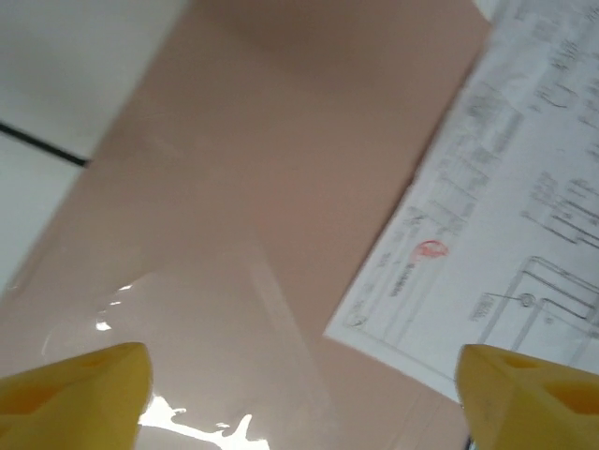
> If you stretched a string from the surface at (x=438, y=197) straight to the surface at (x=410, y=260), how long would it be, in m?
About 0.042 m
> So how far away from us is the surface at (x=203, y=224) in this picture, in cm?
About 17.5 cm
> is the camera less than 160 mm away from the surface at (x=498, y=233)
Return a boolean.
False
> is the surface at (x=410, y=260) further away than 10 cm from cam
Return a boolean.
True
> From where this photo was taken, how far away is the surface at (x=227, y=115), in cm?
About 17.0 cm
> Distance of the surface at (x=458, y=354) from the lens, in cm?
About 25.4 cm
